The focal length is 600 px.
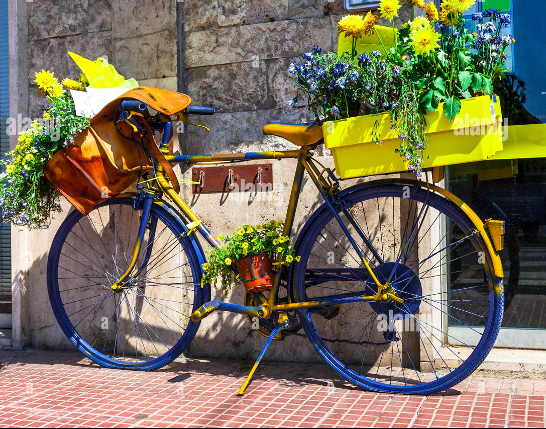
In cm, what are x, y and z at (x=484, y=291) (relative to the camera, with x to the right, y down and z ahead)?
(140, 51, 398)

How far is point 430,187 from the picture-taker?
3280mm

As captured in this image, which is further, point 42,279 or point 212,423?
point 42,279

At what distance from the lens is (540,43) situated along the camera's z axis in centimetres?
393

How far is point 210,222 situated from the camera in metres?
4.28

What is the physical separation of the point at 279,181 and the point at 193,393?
1538 millimetres

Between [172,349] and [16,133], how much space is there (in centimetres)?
220

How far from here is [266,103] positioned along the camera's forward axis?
4272 millimetres

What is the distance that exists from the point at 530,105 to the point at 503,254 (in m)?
0.99

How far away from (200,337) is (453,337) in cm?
174

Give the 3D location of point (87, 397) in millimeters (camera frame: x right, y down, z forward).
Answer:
(-1057, 1037, 3361)

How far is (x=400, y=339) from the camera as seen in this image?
3.52 metres

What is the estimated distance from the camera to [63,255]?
4.56 meters

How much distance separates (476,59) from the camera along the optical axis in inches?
122

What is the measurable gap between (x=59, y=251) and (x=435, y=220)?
2560 mm

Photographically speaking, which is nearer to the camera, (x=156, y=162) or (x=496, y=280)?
(x=496, y=280)

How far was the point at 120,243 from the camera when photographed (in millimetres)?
4418

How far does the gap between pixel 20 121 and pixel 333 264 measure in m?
2.73

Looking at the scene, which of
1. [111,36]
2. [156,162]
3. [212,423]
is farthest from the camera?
[111,36]

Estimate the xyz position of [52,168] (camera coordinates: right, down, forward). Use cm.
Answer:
(-137, -29, 368)

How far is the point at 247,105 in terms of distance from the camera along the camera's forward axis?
4323 mm

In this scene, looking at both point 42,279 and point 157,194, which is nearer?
point 157,194

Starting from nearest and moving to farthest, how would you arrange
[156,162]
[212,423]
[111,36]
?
[212,423], [156,162], [111,36]
